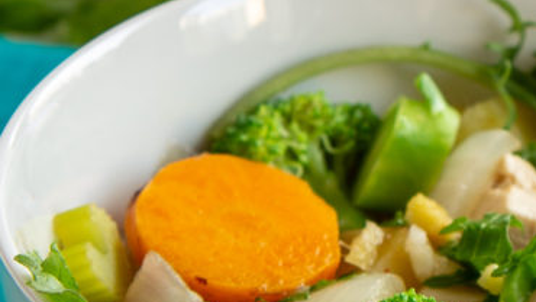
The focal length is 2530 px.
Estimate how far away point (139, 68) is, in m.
0.39
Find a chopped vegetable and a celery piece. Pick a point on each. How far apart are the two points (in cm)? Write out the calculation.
Chopped vegetable: at (235, 230), depth ≈ 38.0 cm
Celery piece: at (407, 148), depth ≈ 39.7 cm
Difference across the image ≈ 2.8 cm
Depth difference = 39.7 − 38.0 = 1.7 cm
Straight-line distance = √(difference across the image² + depth difference²) = √(2.8² + 1.7²) = 3.3 cm
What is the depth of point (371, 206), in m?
0.40
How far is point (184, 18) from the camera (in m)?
0.39
